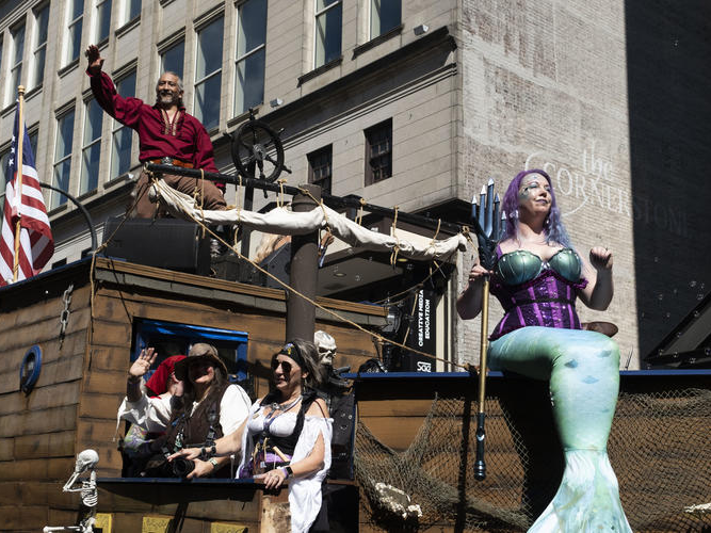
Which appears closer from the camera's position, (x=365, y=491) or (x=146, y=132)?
(x=365, y=491)

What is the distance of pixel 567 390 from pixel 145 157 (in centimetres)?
753

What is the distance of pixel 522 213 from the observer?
636cm

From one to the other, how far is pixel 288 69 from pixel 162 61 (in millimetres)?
7544

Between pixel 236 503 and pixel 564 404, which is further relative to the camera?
pixel 236 503

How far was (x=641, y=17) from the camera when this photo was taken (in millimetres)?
25277

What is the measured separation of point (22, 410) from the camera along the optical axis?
35.1 ft

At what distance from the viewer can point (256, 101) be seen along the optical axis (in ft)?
85.7

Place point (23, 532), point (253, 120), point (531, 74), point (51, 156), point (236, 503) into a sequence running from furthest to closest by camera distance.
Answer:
point (51, 156)
point (531, 74)
point (253, 120)
point (23, 532)
point (236, 503)

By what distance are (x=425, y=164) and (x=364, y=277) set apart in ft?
9.08

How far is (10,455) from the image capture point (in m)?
10.7

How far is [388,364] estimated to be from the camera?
13617 mm

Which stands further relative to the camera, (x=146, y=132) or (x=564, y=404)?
(x=146, y=132)

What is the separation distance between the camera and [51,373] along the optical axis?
10.4 metres

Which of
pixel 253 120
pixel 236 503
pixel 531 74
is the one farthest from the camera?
pixel 531 74

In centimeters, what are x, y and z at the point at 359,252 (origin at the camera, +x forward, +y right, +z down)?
(1932, 8, -28)

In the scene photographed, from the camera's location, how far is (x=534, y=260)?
6.00 m

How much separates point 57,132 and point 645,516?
32.8 metres

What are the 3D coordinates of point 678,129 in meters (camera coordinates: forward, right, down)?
(25.25, 8.31, -3.52)

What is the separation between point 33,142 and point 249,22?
13.2m

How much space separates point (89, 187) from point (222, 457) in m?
27.0

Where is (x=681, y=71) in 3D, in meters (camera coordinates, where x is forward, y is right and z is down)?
(25.80, 8.58, -5.12)

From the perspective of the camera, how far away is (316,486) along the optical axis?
626 centimetres
